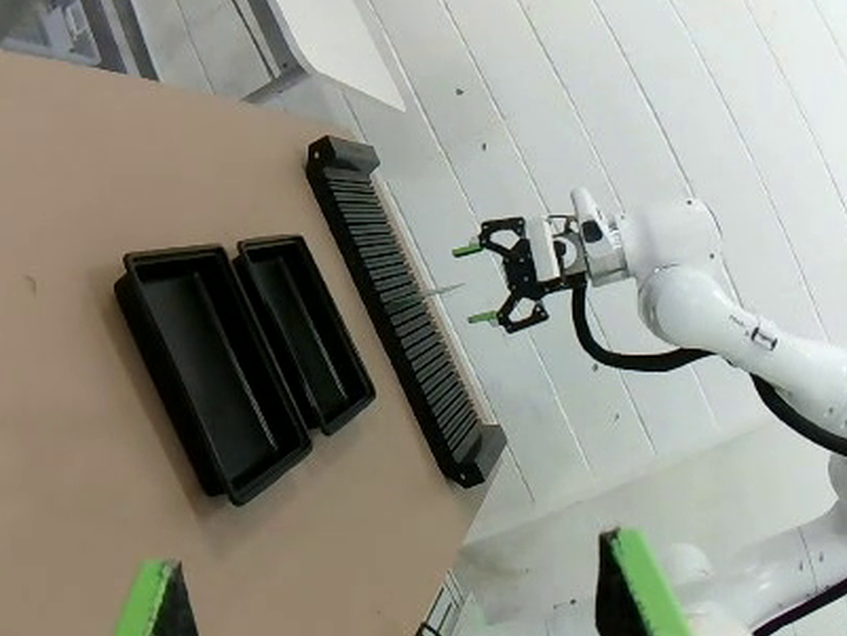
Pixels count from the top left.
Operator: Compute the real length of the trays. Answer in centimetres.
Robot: 19.2 centimetres
